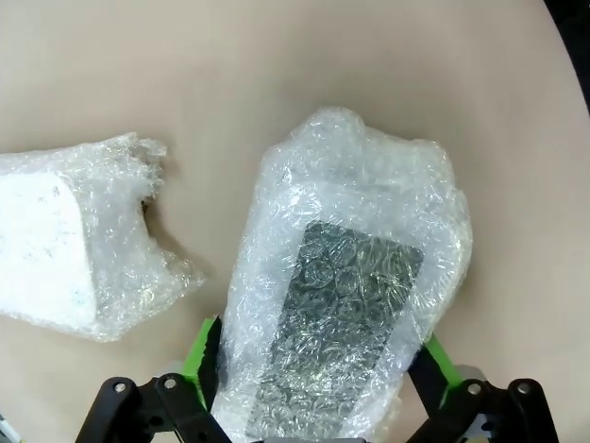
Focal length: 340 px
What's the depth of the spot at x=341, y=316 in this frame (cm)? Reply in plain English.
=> Around 11.2 cm.
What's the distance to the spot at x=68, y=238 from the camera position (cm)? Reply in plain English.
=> I'd estimate 11.0 cm.
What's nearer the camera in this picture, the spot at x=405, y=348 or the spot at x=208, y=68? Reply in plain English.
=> Pretty sure it's the spot at x=405, y=348.
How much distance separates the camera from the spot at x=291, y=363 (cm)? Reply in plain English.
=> 12.0 cm.
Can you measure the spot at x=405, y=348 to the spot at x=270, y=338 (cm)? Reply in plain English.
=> Estimated: 4.9 cm.
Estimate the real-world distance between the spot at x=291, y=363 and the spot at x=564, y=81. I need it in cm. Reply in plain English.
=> Just about 18.8 cm.
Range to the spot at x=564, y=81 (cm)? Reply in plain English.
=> Somewhere near 12.6 cm.
